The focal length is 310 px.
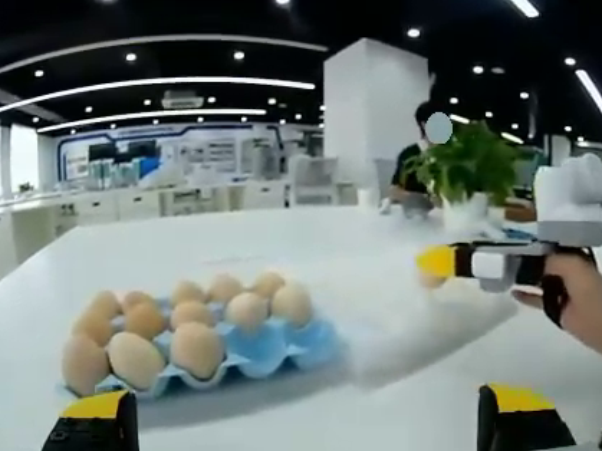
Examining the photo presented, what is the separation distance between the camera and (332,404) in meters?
0.202

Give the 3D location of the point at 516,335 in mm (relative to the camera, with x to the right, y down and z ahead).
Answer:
(256, 124, 277)

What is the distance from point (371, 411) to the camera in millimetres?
192

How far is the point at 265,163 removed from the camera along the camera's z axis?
3.656 metres

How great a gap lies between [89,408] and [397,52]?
433.0 centimetres

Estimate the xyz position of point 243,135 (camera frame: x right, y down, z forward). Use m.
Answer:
(-1.161, -1.839, 5.960)

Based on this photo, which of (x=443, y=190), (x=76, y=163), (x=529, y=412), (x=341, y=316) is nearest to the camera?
(x=529, y=412)

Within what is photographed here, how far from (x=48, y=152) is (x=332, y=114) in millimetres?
5844

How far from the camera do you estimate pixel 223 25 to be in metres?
3.199

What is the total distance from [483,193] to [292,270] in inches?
25.01

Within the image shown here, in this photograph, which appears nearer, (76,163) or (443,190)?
(443,190)

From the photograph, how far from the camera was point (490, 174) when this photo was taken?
74.3cm

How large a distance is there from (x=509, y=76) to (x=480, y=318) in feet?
17.254

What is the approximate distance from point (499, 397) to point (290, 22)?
415.6 cm

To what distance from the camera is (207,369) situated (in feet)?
0.631

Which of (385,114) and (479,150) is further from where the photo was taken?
(385,114)

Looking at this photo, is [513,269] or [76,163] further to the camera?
[76,163]

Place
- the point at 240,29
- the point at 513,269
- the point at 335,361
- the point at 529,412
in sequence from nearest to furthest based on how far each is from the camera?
the point at 529,412
the point at 513,269
the point at 335,361
the point at 240,29

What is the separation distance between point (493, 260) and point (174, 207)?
3310 millimetres

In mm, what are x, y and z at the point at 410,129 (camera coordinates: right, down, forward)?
(1407, -1260, 3656)

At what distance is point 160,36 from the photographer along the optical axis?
3.148 m

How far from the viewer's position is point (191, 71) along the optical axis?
4.695 metres

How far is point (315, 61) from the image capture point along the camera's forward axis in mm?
4603
